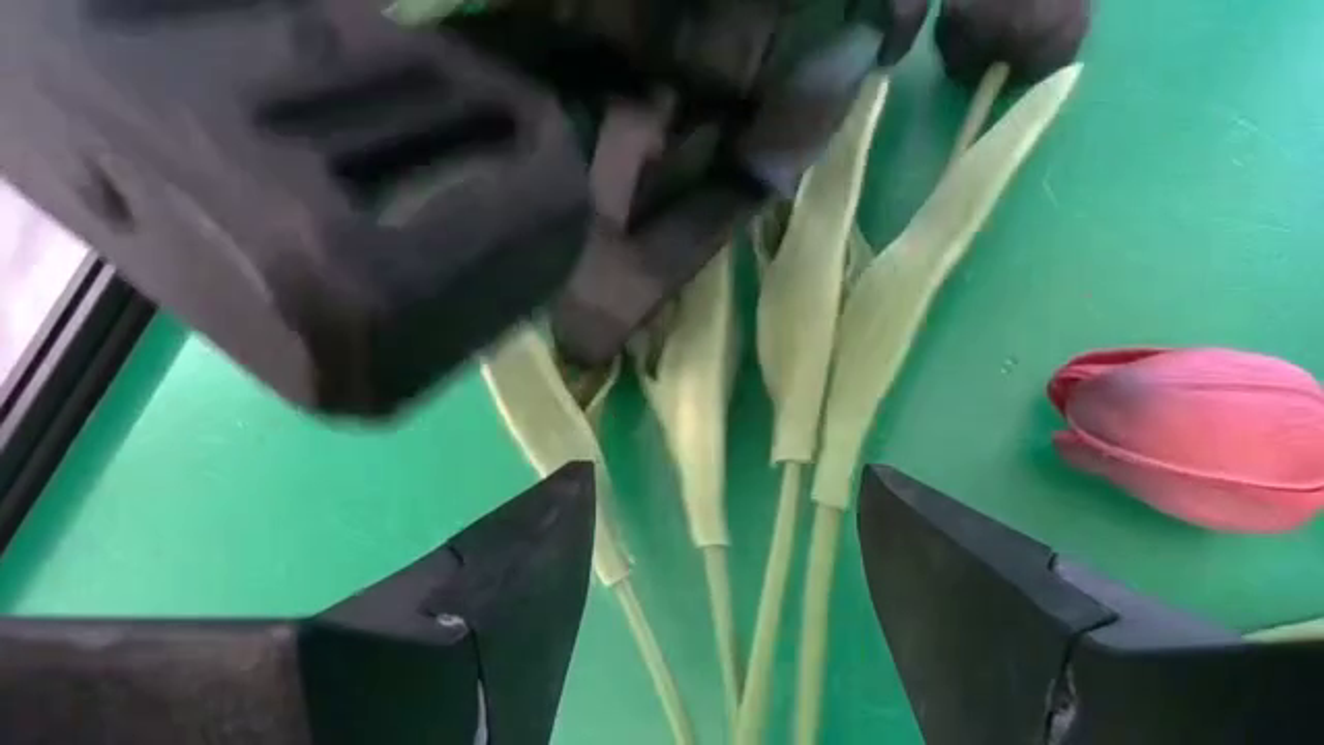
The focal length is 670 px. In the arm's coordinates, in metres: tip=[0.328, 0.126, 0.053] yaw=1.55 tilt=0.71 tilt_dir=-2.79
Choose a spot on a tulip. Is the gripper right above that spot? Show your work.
Tulip: pixel (1192, 421)
Where the gripper would land: (784, 527)
Gap right in the image ≈ 0.079 m
Gap up in the image ≈ 0.015 m
Image right, in the arm's axes = (cos(yaw), sin(yaw)) = (cos(1.55), sin(1.55)) = (0.021, 1.000)
Image up, in the arm's axes = (-sin(yaw), cos(yaw)) = (-1.000, 0.021)
Move = gap right × image right + gap up × image up = 0.079 × (0.021, 1.000) + 0.015 × (-1.000, 0.021) = (-0.013, 0.079) m
Target = tip + move = (0.328, 0.126) + (-0.013, 0.079) = (0.315, 0.205) m
Distance to move = √((-0.013)² + 0.079²) = 0.080 m
Lined up (within 0.02 m)? 0.080 ≥ 0.02, so no
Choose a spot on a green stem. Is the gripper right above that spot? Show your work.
Green stem: pixel (824, 537)
Where the gripper would land: (784, 527)
Gap right in the image ≈ 0.009 m
Gap up in the image ≈ -0.003 m
Image right, in the arm's axes = (cos(yaw), sin(yaw)) = (cos(1.55), sin(1.55)) = (0.021, 1.000)
Image up, in the arm's axes = (-sin(yaw), cos(yaw)) = (-1.000, 0.021)
Move = gap right × image right + gap up × image up = 0.009 × (0.021, 1.000) + (-0.003) × (-1.000, 0.021) = (0.003, 0.009) m
Target = tip + move = (0.328, 0.126) + (0.003, 0.009) = (0.331, 0.135) m
Distance to move = √(0.003² + 0.009²) = 0.009 m
Lined up (within 0.02 m)? 0.009 < 0.02, so yes
